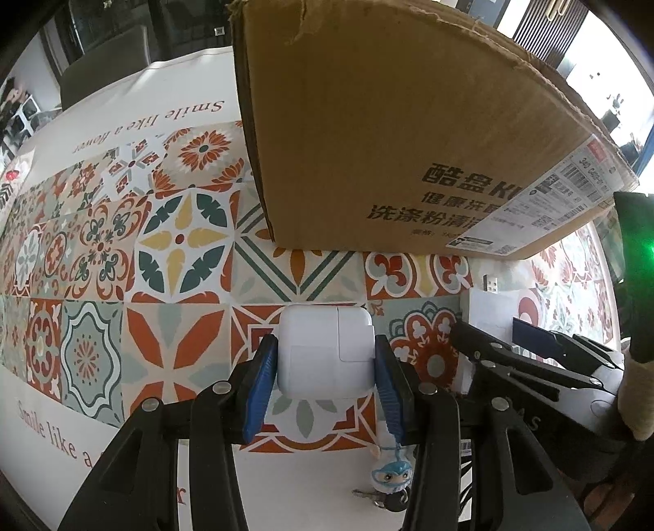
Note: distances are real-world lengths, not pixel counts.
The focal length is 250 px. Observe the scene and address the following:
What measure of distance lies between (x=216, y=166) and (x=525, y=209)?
0.23m

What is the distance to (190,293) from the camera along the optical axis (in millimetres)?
156

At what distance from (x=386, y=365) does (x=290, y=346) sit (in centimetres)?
4.1

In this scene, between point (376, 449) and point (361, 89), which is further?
point (376, 449)

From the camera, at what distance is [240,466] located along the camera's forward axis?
0.400 ft

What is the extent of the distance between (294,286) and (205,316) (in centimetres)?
6.3

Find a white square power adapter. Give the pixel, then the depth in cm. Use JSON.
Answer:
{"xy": [326, 353], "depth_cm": 10.5}

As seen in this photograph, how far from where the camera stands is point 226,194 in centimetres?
18.3

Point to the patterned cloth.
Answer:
(102, 245)

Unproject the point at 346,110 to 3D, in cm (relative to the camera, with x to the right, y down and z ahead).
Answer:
(0.7, -5.1, 6.4)

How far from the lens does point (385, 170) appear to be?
0.09m

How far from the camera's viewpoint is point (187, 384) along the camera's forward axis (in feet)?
0.45

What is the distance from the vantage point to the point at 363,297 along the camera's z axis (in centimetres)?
16.6

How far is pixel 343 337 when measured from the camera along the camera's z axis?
0.354ft

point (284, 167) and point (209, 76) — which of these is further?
point (209, 76)

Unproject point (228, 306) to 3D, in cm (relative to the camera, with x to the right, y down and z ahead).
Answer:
(-6.3, 1.9, 15.6)

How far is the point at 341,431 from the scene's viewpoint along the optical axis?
136 millimetres

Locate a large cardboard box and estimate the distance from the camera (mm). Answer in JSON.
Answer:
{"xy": [392, 122], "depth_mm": 68}

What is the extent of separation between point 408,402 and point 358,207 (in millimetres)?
89

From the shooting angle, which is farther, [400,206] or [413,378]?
[400,206]
